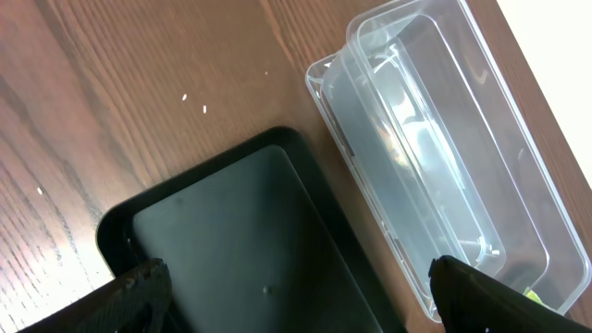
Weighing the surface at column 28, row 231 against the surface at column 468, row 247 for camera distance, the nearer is the surface at column 28, row 231.
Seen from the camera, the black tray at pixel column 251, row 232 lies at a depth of 29.4 centimeters.
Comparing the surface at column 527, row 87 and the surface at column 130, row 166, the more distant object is the surface at column 527, row 87.
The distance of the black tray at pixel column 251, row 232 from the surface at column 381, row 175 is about 14.4 centimeters.
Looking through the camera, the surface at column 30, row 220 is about 24.3 centimeters away.
